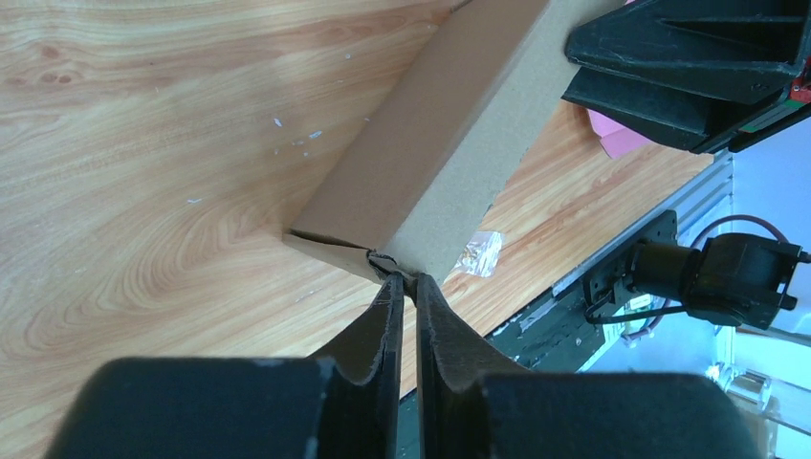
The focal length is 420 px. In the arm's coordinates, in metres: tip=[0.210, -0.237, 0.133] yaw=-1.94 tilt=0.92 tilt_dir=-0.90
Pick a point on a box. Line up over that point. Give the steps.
Box: at (401, 201)
Going straight down, the gripper lands at: (351, 259)
Offset right in the picture ≈ 0.008 m
Offset up in the picture ≈ 0.028 m
Picture right, in the arm's axes = (cos(yaw), sin(yaw)) = (cos(-1.94), sin(-1.94)) = (-0.361, -0.933)
Picture up, in the arm's axes = (-sin(yaw), cos(yaw)) = (0.933, -0.361)
Move = offset right × picture right + offset up × picture up = 0.008 × (-0.361, -0.933) + 0.028 × (0.933, -0.361) = (0.023, -0.018) m
Target = tip + move = (0.210, -0.237) + (0.023, -0.018) = (0.233, -0.255) m
Length of the move = √(0.023² + (-0.018)²) = 0.029 m
Lined up to begin with (within 0.02 m)? 0.029 ≥ 0.02, so no
